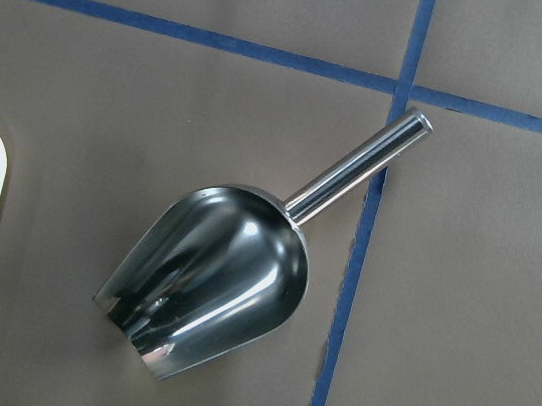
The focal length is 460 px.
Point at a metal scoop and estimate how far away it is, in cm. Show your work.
Pixel: (212, 272)
Edge pixels: (130, 340), (422, 113)
Size in pixels = sqrt((422 - 130)^2 + (340 - 113)^2) = 370 px
Physical size ≈ 23.9 cm
Distance from the camera = focal length * physical size / size in pixels = 460 * 23.9 / 370 = 29.7 cm
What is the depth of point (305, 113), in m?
0.31
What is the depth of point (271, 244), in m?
0.28
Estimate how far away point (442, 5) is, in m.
0.31
